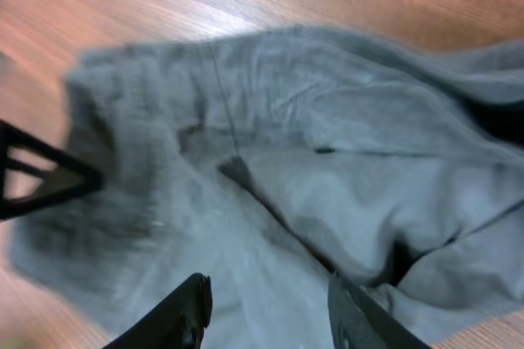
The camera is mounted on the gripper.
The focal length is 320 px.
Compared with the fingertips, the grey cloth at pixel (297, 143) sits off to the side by 0.02 metres to the right.
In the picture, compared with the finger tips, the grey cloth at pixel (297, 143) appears higher.
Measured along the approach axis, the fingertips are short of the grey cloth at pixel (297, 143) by 0.16 metres.
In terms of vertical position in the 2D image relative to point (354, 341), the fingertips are further up.
